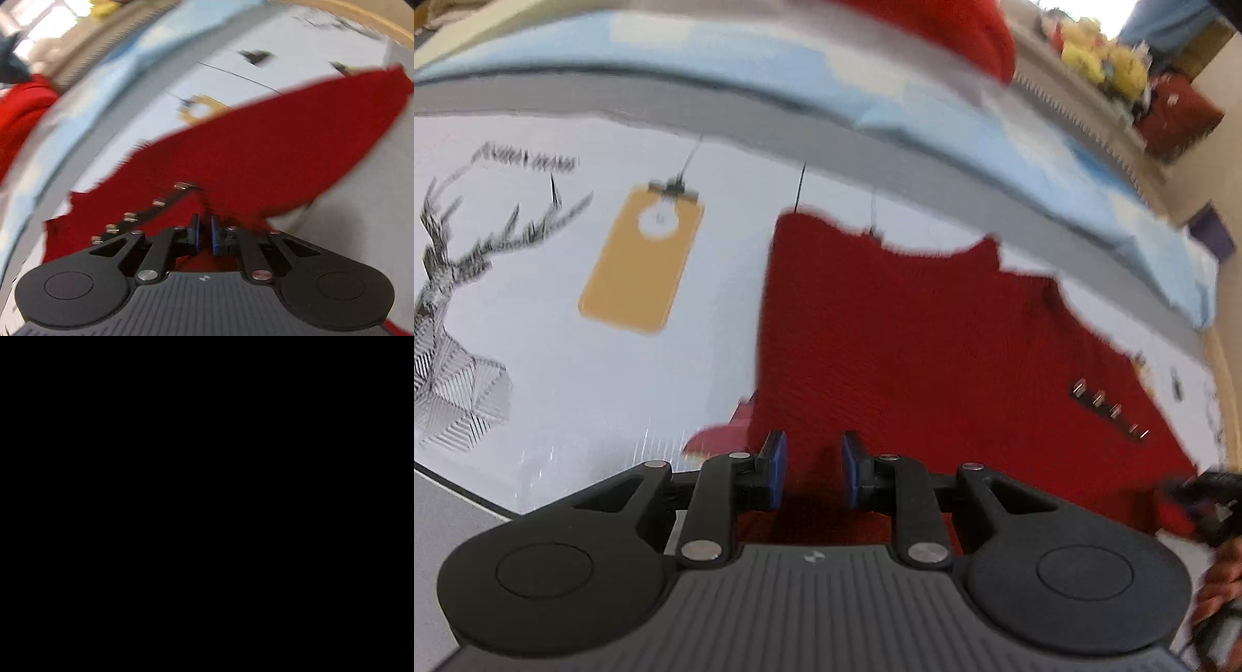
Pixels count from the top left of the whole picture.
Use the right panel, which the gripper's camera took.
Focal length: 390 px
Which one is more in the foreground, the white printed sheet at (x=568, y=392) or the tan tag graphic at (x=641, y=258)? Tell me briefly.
Closer: the white printed sheet

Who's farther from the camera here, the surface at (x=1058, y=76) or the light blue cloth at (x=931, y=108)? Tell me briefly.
Probably the surface at (x=1058, y=76).

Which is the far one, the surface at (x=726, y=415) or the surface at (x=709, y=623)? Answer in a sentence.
The surface at (x=726, y=415) is farther.

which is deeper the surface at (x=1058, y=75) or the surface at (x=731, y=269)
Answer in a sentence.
The more distant is the surface at (x=1058, y=75).

